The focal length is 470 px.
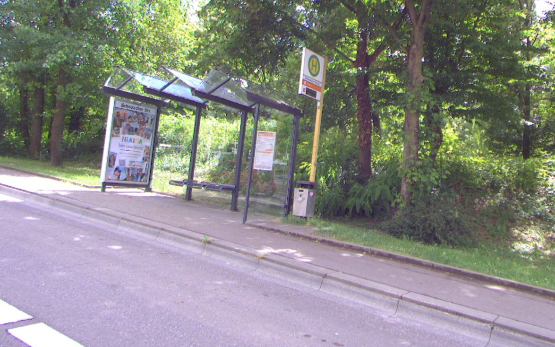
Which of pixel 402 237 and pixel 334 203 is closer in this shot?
pixel 402 237

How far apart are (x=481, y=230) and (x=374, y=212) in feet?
8.92

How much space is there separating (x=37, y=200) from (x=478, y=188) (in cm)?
1052

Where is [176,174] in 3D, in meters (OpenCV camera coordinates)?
(-3.65, 0.02, 17.77)

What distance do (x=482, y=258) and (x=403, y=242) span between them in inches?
55.2

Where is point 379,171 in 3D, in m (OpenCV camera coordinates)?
(3.24, -0.05, 14.56)

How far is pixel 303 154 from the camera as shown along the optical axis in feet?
49.5

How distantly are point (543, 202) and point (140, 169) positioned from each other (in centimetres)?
1052

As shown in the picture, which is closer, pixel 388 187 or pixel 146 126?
pixel 388 187

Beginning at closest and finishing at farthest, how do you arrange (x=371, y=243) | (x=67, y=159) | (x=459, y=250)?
(x=371, y=243), (x=459, y=250), (x=67, y=159)

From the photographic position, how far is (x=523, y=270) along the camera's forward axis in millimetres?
7137

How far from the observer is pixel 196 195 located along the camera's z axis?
14424mm

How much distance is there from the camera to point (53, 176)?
13.3m

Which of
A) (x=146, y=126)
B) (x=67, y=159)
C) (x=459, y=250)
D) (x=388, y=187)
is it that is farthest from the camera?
(x=67, y=159)

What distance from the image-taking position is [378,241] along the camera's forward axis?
806cm

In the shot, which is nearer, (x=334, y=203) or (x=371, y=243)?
(x=371, y=243)

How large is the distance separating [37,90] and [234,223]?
15.1 m

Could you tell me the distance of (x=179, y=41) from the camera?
2259 cm

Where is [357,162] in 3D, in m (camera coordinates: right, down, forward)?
(2.83, -0.38, 16.09)

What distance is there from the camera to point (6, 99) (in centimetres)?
2078

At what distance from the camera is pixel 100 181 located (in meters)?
14.3

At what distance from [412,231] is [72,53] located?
11.1 metres

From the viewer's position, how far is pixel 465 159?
14840 millimetres
